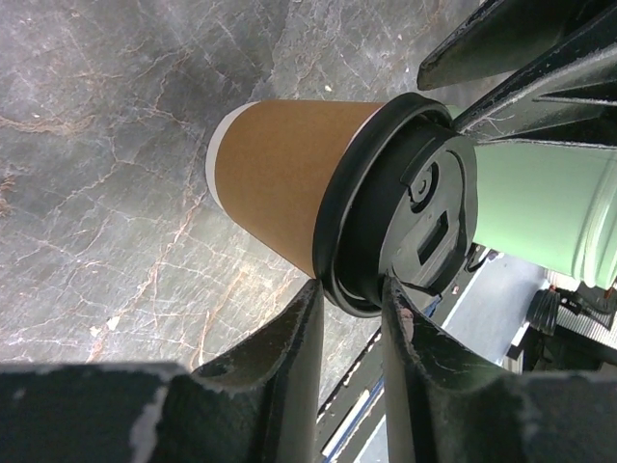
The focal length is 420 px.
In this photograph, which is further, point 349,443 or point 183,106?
point 349,443

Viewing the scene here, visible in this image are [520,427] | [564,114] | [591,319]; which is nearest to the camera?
[520,427]

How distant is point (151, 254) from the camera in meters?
0.196

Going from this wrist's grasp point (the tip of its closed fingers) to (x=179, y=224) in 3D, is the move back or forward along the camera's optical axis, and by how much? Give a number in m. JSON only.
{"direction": "forward", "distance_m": 0.052}

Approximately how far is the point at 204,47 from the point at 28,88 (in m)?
0.067

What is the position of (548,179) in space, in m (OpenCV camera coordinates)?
(0.155, -0.033, 0.253)

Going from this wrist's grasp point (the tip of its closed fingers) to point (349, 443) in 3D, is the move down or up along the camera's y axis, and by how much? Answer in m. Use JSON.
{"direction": "down", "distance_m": 0.189}

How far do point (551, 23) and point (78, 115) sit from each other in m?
0.192

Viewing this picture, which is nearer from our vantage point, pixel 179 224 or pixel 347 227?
pixel 347 227

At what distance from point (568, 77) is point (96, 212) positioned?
0.187 m

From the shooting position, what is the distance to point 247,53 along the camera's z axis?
196 mm

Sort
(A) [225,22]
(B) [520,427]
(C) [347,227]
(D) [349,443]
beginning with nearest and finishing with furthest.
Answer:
1. (B) [520,427]
2. (C) [347,227]
3. (A) [225,22]
4. (D) [349,443]

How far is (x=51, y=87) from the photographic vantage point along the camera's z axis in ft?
0.492

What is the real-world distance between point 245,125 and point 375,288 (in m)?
0.092

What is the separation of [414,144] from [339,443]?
1.134 ft

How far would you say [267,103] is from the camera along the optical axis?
19.1cm

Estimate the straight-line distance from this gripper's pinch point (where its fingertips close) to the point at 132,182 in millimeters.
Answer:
100

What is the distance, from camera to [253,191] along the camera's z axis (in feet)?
0.552

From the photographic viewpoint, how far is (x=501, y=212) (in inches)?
10.90

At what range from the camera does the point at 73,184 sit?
0.540 ft

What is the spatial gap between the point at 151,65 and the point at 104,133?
32mm

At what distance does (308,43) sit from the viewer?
21.8cm

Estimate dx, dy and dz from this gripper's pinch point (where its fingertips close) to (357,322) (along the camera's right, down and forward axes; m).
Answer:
(0.027, 0.057, 0.198)

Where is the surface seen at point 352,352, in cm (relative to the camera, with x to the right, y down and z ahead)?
(3.9, 10.5, 35.8)

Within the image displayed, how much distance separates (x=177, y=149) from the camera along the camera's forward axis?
0.188 metres

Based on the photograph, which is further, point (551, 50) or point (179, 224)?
point (179, 224)

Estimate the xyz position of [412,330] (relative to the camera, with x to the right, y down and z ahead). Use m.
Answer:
(0.023, 0.022, 0.092)
